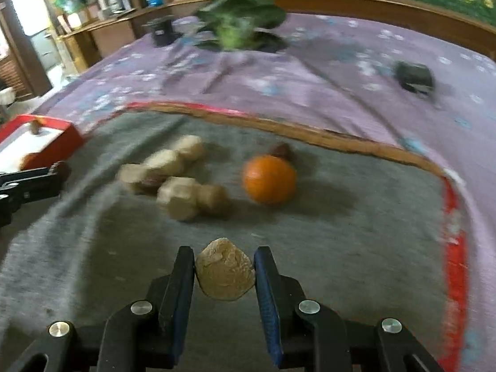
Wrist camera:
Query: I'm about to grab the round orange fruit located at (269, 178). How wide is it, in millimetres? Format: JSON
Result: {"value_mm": 35}
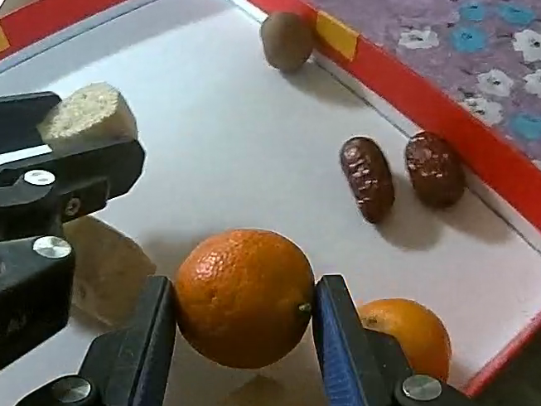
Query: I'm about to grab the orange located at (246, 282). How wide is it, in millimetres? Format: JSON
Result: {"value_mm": 30}
